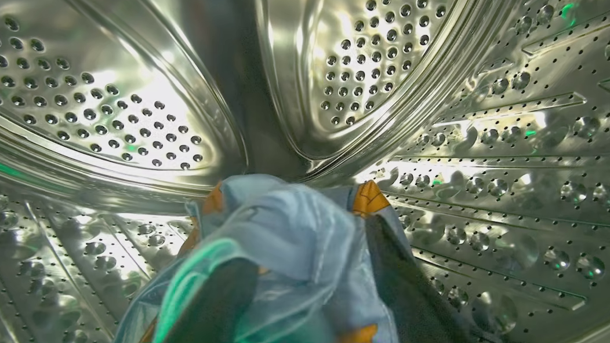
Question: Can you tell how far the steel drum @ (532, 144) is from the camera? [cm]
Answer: Somewhere near 19.5cm.

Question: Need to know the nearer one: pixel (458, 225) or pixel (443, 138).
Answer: That would be pixel (458, 225).

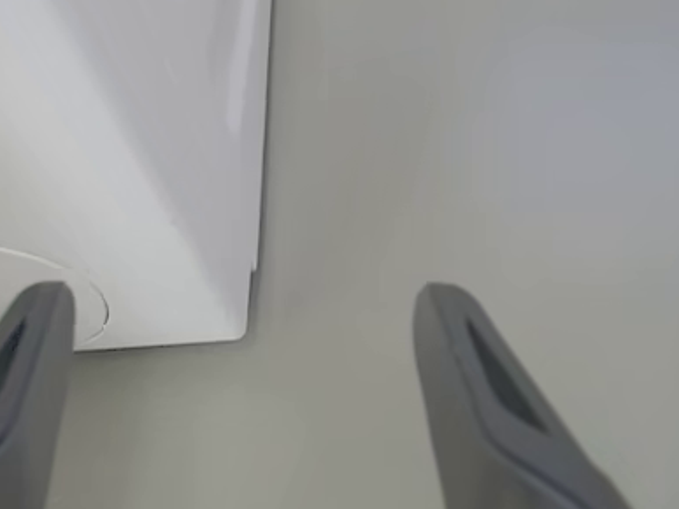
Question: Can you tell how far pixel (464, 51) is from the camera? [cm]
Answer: Somewhere near 51.1cm.

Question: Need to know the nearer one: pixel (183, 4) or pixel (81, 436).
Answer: That would be pixel (183, 4).

